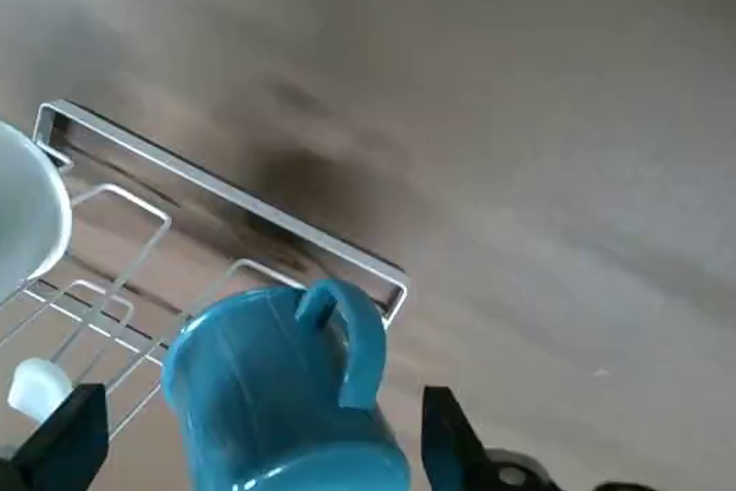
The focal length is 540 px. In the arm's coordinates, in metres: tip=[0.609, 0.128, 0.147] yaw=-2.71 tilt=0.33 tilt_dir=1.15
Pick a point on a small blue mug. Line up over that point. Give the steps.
Small blue mug: pixel (296, 469)
Where the gripper would land: (272, 383)
Gap right in the picture ≈ 0.012 m
Gap up in the picture ≈ -0.011 m
Picture right, in the arm's axes = (cos(yaw), sin(yaw)) = (cos(-2.71), sin(-2.71)) = (-0.908, -0.418)
Picture up, in the arm's axes = (-sin(yaw), cos(yaw)) = (0.418, -0.908)
Move = gap right * picture right + gap up * picture up = 0.012 * (-0.908, -0.418) + (-0.011) * (0.418, -0.908) = (-0.015, 0.005) m
Goal = tip + move = (0.609, 0.128) + (-0.015, 0.005) = (0.594, 0.133) m
Length of the move = sqrt((-0.015)^2 + 0.005^2) = 0.016 m
Already lined up (within 0.02 m)? 0.016 < 0.02, so yes
